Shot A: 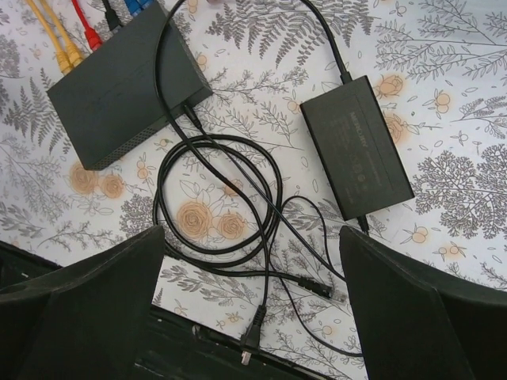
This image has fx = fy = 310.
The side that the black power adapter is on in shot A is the right.
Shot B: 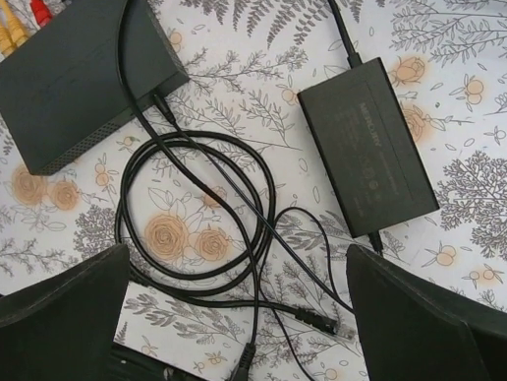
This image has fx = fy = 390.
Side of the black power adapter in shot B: right.
